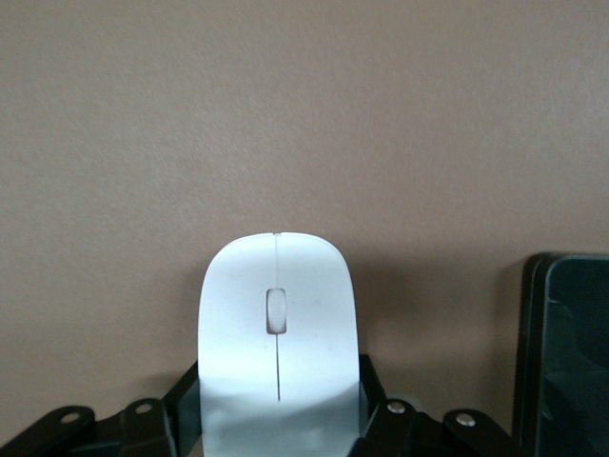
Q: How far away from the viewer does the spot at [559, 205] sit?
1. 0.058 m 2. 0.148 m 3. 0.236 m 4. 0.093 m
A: 2
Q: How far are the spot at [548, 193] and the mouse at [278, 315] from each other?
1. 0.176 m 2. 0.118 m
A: 2
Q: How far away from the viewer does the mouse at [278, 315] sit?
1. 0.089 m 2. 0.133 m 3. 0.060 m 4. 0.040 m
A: 2
